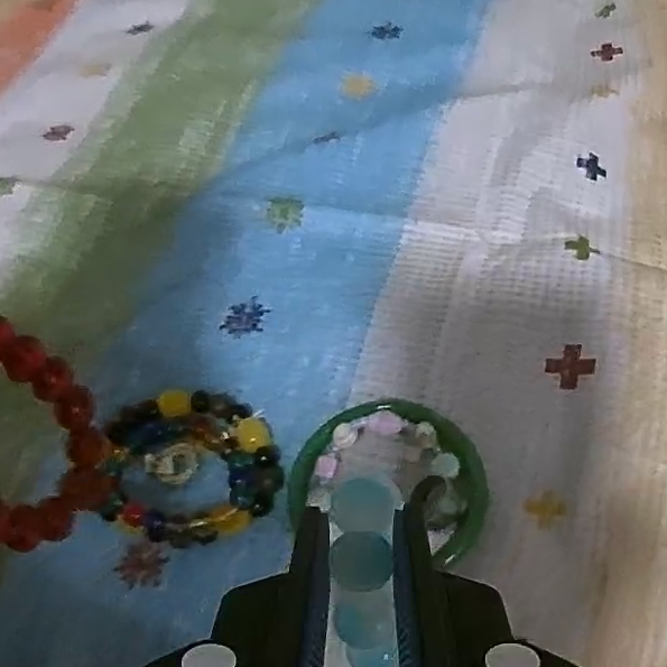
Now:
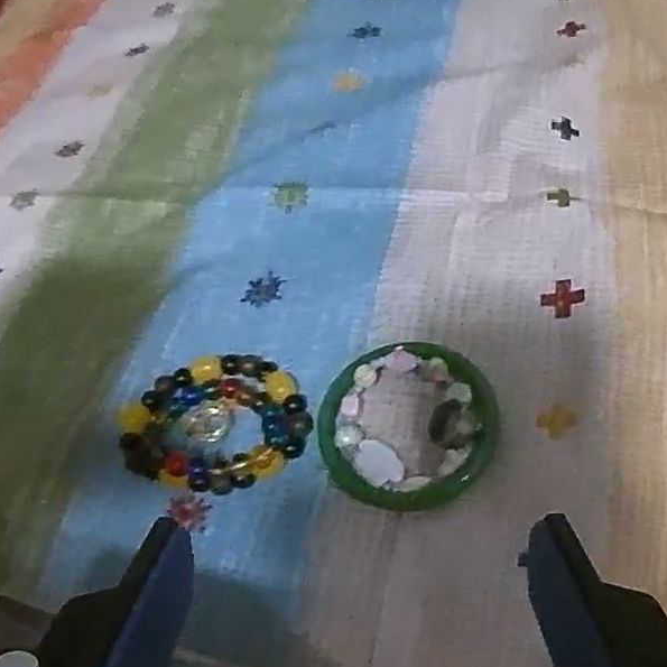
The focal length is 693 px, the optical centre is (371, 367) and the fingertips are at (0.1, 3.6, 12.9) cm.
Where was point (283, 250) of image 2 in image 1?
[268, 275]
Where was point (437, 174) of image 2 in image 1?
[445, 204]
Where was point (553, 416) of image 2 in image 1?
[543, 502]
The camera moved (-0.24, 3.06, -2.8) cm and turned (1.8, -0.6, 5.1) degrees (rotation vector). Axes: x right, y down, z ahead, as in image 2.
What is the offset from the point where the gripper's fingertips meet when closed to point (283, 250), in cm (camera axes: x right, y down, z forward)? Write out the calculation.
In image 1: (268, 275)
Lens distortion: small
Corrected for the turn = (268, 275) rotated by (-1.8, 0.6, -5.1) degrees = (269, 306)
Parallax in y = 306 − 250 = 56 px
Pixels from centre = 306 − 367 = -61 px
Depth = (focal length × move down − pixels from centre × move ahead) / parallax = (693 × 3.06 − (-61) × (-2.8)) / 56 = (2120.58 − 170.8) / 56 = 1949.78 / 56 = 34.8 cm
Right of the camera = (x − centre x) × depth / focal length = (283 − 371) × 34.8 / 693 = -4.4 cm
Down from the camera = (y − centre y) × depth / focal length = (250 − 367) × 34.8 / 693 = -5.9 cm
From the fingertips = (right, down, depth) − fingertips = (-4.4, -5.9, 34.8) − (0.1, 3.6, 12.9) = (-4.5, -9.5, 21.9) cm
Would closing now pinch that exact spot? no
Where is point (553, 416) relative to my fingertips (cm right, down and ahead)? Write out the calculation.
In image 1: (543, 502)
Lens distortion: small
Corrected for the turn = (543, 502) rotated by (-1.8, 0.6, -5.1) degrees = (564, 509)
Parallax in y = 509 − 416 = 93 px
Pixels from centre = 509 − 367 = 142 px
Depth = (focal length × move down − pixels from centre × move ahead) / parallax = (693 × 3.06 − 142 × (-2.8)) / 93 = (2120.58 − (-397.6)) / 93 = 2518.18 / 93 = 27.1 cm
Right of the camera ≈ 7.3 cm
Down from the camera ≈ 2.0 cm
From the fingertips = (right, down, depth) − fingertips = (7.3, 2.0, 27.1) − (0.1, 3.6, 12.9) = (7.2, -1.6, 14.2) cm
Would closing now pinch that exact spot? no
